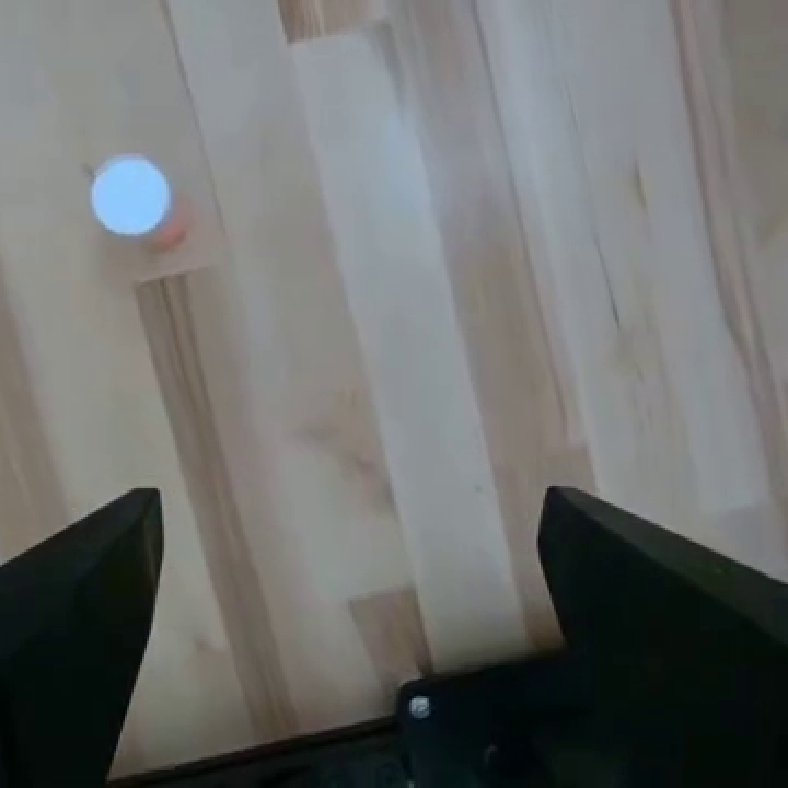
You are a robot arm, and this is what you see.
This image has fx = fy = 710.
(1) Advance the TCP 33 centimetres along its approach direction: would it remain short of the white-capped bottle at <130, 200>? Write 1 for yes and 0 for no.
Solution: 0
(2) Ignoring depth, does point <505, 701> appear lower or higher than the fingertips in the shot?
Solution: lower
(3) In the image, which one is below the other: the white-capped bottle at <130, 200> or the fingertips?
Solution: the fingertips
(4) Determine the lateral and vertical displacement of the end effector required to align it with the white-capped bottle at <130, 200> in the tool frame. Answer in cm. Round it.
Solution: 7 left, 4 up
